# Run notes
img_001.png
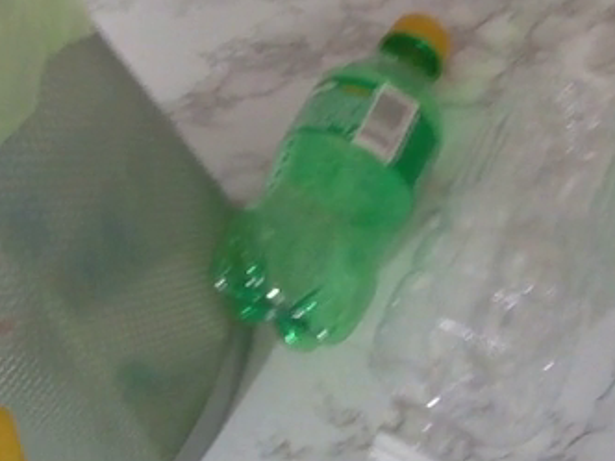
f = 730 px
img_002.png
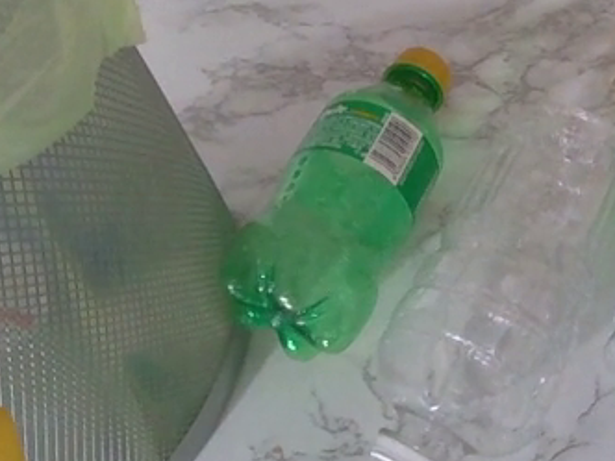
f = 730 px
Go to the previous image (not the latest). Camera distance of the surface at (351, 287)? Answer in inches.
Approximately 10.6 inches.
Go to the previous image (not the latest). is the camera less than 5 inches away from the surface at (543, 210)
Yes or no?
no
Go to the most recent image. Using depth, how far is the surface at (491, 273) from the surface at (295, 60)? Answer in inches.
~8.0 inches
